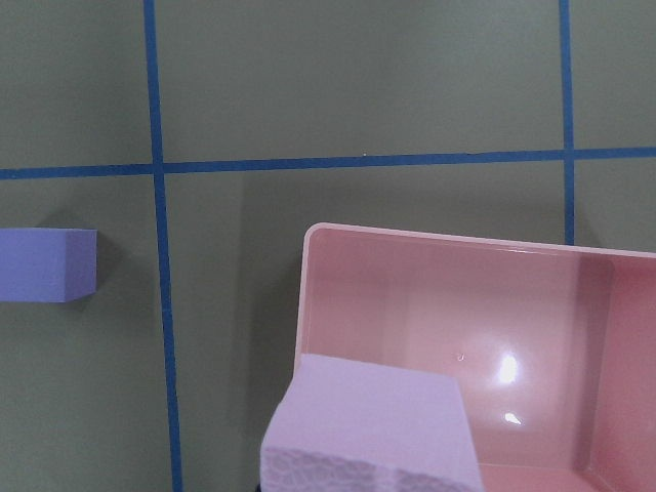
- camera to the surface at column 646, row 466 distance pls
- About 0.419 m.
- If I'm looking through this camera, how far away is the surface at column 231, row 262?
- About 0.467 m.
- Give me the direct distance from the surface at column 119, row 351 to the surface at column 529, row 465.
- ~0.431 m
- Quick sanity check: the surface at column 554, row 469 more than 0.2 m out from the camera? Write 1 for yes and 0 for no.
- 1
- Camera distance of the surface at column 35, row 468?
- The surface at column 35, row 468 sits about 0.473 m away.
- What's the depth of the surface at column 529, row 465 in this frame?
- Roughly 0.489 m.
